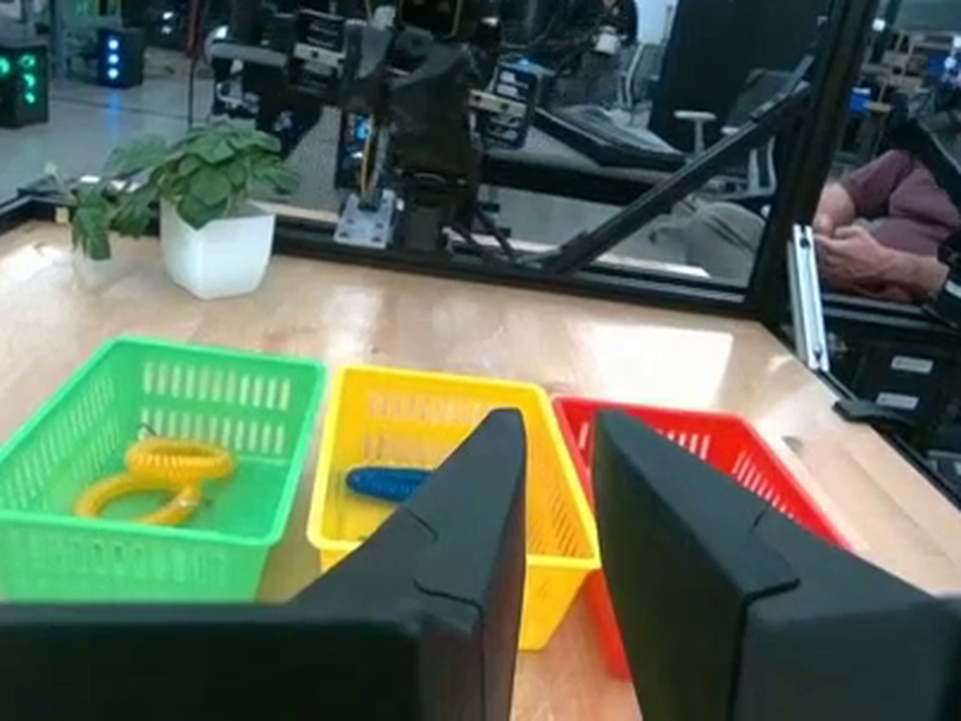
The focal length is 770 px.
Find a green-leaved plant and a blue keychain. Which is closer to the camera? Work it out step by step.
Green-leaved plant: at (198, 172), depth ≈ 54.3 cm
Blue keychain: at (379, 481), depth ≈ 39.1 cm
Depths: 39.1 < 54.3
Answer: blue keychain
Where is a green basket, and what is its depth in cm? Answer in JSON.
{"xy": [210, 396], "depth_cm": 40.4}
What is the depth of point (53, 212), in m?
0.715
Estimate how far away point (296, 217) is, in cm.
78.0
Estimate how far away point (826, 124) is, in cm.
72.0
